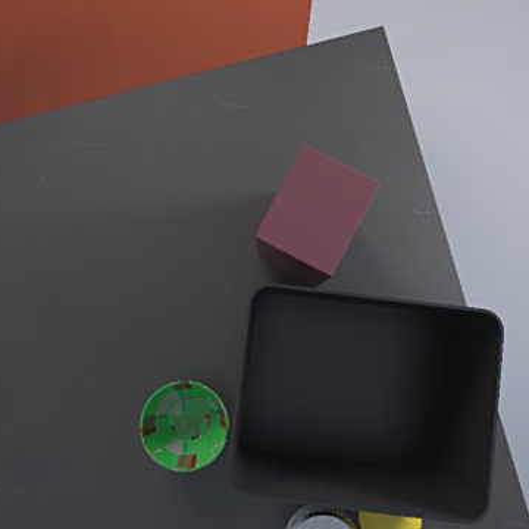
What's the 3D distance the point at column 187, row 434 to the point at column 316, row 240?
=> 30.4 cm.
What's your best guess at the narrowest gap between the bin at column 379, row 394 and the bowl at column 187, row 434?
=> 0.9 cm.
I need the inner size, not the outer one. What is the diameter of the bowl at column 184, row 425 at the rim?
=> 9.3 cm.
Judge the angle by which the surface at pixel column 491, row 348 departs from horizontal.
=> 90 degrees.
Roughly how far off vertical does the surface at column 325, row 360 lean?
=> 90 degrees.
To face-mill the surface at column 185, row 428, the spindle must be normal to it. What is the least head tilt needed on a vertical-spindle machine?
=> 0 degrees.
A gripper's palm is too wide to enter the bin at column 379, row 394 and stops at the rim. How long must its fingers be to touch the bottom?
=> 16.0 cm.
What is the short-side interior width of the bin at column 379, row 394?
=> 18.3 cm.
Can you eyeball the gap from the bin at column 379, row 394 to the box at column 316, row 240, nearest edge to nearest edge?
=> 1.1 cm.
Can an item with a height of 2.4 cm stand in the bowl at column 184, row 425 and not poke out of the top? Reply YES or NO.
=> YES.
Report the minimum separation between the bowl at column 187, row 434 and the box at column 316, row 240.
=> 15.7 cm.
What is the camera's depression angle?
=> 85 degrees.
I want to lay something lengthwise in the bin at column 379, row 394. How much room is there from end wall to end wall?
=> 22.7 cm.
